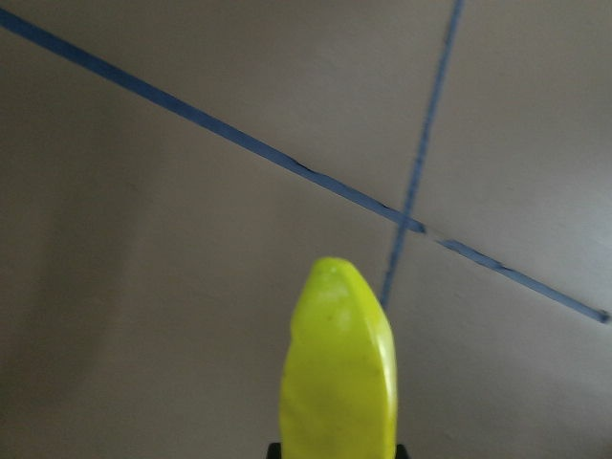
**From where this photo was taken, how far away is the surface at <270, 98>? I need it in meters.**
0.34 meters.

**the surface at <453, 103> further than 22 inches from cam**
No.

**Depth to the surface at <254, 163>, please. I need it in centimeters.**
33 centimeters.

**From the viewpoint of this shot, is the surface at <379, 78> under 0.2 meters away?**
No.

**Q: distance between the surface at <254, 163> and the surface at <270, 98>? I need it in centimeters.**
5 centimeters.

